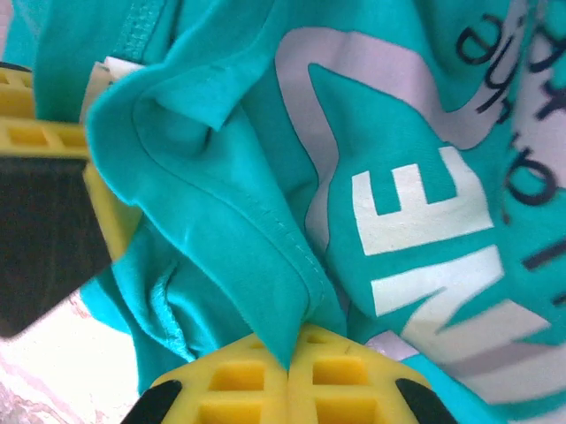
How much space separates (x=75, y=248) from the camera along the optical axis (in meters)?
0.09

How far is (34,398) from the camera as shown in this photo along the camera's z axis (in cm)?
30.1

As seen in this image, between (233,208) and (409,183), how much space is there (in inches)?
1.92

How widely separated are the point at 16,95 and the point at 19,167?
0.05 metres

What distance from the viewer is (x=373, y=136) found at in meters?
0.10

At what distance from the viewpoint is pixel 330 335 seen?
8.3 cm

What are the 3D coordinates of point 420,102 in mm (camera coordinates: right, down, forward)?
(38, -31, 97)

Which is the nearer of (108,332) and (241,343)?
(241,343)

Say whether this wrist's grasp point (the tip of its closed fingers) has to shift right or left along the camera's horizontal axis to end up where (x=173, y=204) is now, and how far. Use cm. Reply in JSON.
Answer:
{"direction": "left", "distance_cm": 2.7}

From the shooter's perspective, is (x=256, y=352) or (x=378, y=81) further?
(x=378, y=81)

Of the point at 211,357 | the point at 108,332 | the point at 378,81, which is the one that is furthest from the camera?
the point at 108,332

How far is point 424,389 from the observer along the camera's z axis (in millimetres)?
60

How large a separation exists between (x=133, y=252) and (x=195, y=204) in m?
0.04

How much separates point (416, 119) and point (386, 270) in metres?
0.04

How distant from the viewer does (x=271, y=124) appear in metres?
0.12

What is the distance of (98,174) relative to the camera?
8.3cm

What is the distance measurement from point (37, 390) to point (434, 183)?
365mm

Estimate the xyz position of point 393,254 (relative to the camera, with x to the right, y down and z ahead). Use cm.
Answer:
(3.1, 1.2, 9.7)

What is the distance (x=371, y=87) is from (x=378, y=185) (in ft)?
0.09

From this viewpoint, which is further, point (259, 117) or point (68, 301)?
point (68, 301)

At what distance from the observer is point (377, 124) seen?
3.95 inches

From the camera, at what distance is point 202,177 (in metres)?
0.09

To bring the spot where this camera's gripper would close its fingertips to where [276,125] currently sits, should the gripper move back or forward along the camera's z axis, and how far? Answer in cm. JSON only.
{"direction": "forward", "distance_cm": 2.6}

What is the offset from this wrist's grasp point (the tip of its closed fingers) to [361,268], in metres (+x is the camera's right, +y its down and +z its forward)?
(0.021, -0.019, 0.007)

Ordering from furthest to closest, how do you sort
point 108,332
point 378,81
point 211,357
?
point 108,332 > point 378,81 > point 211,357

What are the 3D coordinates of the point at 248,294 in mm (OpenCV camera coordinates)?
(-8, 18, 76)

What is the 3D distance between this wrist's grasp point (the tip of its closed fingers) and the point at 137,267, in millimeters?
51
